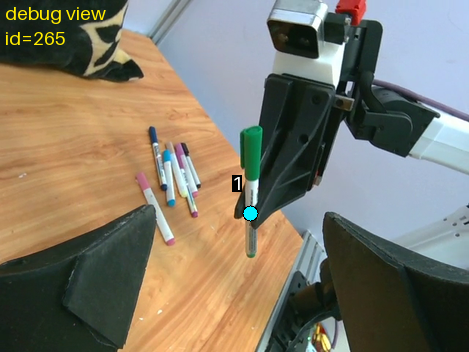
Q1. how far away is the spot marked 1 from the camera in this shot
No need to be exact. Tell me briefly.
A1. 23 centimetres, roughly.

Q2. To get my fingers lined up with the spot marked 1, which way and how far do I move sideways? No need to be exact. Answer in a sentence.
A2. That's 1 centimetre to the right.

